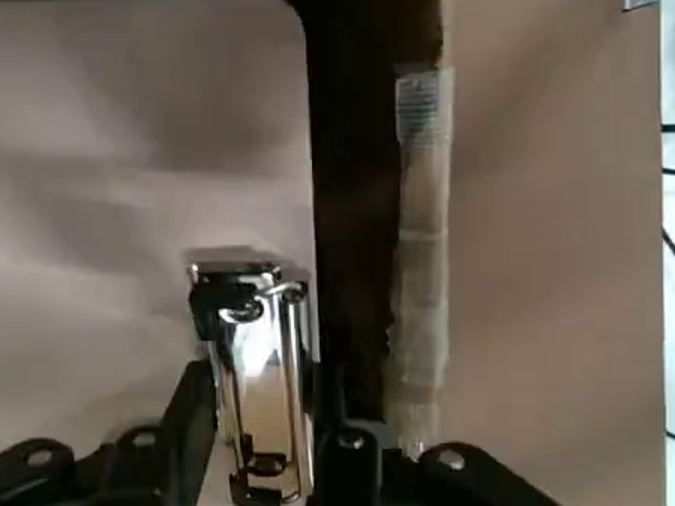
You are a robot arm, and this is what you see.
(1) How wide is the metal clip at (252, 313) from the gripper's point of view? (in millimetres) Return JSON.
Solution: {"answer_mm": 23}
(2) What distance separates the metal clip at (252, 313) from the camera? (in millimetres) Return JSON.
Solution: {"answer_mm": 136}
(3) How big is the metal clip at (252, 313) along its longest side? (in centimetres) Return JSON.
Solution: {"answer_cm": 6.1}
